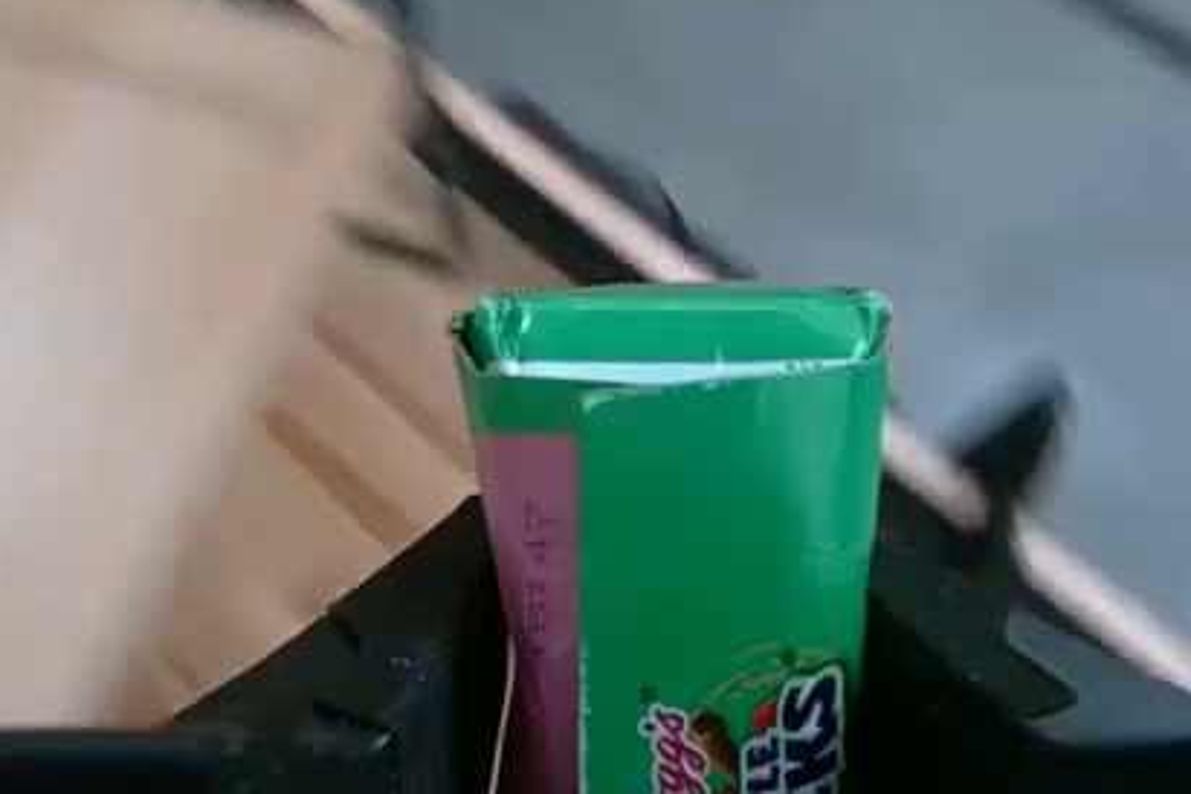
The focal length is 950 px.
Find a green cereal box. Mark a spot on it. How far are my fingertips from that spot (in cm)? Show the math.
Where the fingertips would meet: at (652, 529), depth: about 10.9 cm
Green cereal box: at (676, 407), depth: about 6.9 cm
Ahead = object depth - fingertip depth = 6.9 - 10.9 = -4.0 cm
Right of the fingertips: about -0.2 cm
Down from the fingertips: about -1.6 cm
Distance = sqrt(ahead^2 + right^2 + down^2) = sqrt((-4.0)^2 + (-0.2)^2 + (-1.6)^2) = 4.3 cm
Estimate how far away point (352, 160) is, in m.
0.29
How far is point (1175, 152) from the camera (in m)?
1.45
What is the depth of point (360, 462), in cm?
40.4
